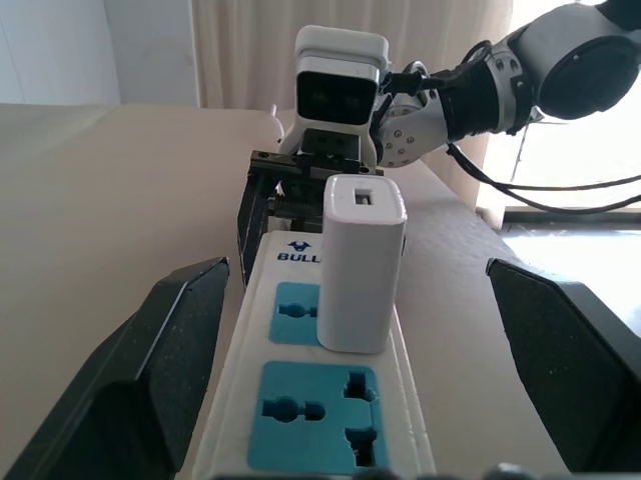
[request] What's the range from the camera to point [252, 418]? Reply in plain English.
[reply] Approximately 9.2 centimetres.
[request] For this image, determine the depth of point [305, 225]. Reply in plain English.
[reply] Its depth is about 26.5 centimetres.
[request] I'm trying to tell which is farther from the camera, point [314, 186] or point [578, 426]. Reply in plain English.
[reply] Point [314, 186] is further.
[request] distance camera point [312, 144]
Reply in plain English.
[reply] Maybe 22.7 centimetres.
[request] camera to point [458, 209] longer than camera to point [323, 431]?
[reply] Yes.
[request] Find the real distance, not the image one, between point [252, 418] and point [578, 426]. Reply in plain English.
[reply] Straight line: 6.6 centimetres.
